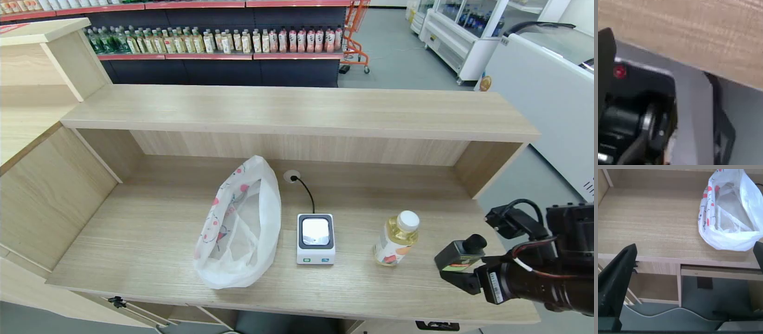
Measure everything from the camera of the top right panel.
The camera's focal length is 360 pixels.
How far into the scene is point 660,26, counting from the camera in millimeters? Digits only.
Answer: 282
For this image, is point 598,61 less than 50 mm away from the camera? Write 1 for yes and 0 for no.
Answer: 0
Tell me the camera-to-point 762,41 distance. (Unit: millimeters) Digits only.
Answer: 270
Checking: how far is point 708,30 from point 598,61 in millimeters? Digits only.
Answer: 173
